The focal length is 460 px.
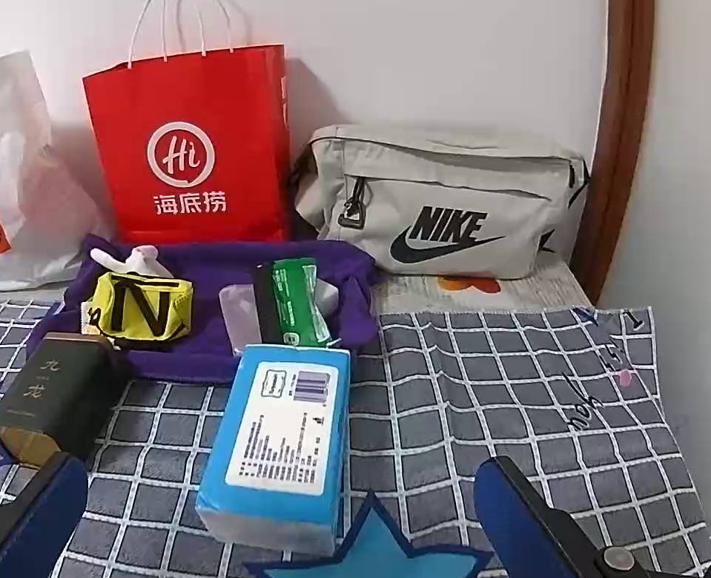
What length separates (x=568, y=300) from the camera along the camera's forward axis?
55.9 centimetres

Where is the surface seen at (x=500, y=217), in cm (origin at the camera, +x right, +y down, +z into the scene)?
(17.9, -8.8, 53.8)

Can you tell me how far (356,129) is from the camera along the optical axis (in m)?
0.519

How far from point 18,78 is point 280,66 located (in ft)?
1.056

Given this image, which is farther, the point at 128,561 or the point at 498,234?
the point at 498,234

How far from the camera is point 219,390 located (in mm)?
406

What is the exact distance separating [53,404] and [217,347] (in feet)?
0.596

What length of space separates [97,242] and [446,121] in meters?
0.508

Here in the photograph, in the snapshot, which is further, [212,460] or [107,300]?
[107,300]

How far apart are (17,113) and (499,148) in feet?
1.907

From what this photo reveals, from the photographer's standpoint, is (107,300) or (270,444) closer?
(270,444)

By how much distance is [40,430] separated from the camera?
274 millimetres

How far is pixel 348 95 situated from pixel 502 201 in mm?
250

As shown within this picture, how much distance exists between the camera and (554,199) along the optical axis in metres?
0.548

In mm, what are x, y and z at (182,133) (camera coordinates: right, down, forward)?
(-195, -185, 486)

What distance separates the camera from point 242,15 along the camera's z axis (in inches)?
20.40

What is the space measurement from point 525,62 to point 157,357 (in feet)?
2.003

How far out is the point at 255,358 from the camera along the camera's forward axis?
1.184ft

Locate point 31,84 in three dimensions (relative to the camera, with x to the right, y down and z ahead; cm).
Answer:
(-37.6, -26.2, 41.0)

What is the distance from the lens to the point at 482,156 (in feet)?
1.735

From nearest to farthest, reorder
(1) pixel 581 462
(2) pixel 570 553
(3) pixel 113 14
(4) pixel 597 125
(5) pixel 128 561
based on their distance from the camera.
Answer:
(2) pixel 570 553
(5) pixel 128 561
(1) pixel 581 462
(3) pixel 113 14
(4) pixel 597 125

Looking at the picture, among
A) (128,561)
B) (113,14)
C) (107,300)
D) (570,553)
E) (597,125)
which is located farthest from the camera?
(597,125)

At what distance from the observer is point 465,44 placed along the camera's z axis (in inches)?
21.97
